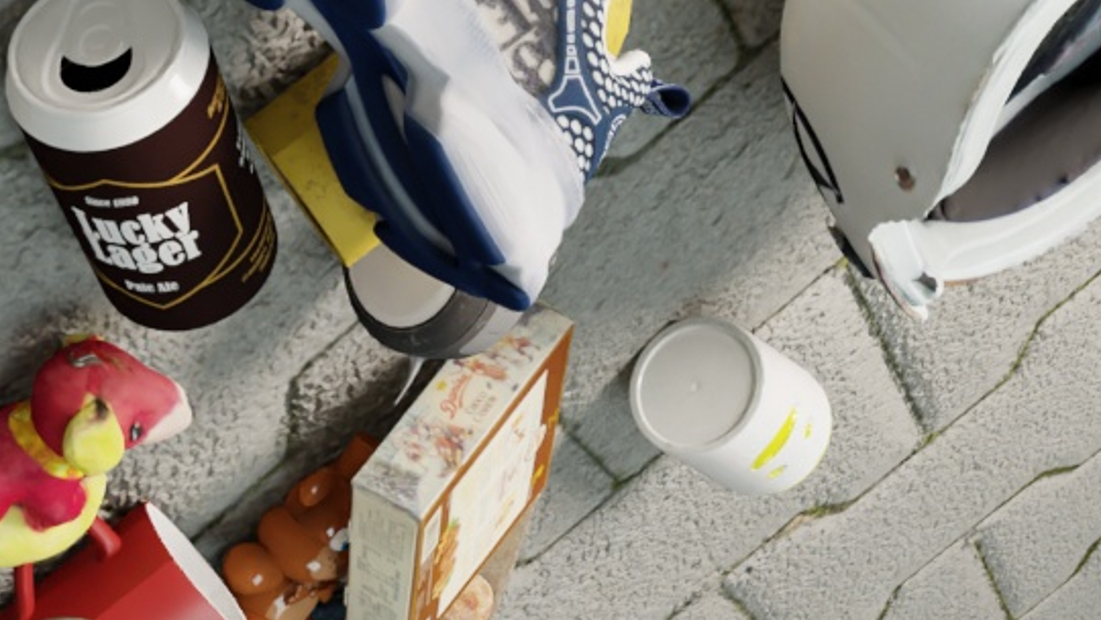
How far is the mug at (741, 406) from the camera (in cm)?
106.2
